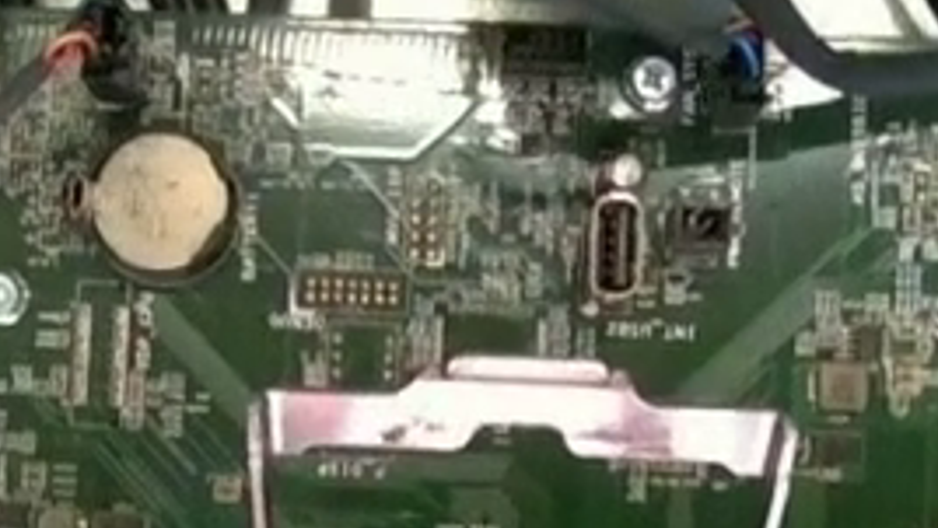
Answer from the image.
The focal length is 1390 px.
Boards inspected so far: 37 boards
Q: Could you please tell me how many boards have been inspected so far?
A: So far, 37 boards have been inspected.
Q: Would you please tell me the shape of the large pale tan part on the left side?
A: The large pale tan part is round.
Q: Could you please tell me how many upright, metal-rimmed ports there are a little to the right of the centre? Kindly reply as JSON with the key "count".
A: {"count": 1}
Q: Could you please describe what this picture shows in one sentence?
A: The picture is a blurry close-up of a green circuit board with a coin battery on the left, connectors in the middle, a shiny pinkish metal plate at the bottom and some cables along the top.
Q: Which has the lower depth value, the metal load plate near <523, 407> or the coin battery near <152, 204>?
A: metal load plate
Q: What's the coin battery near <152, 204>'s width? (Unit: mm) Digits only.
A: 23
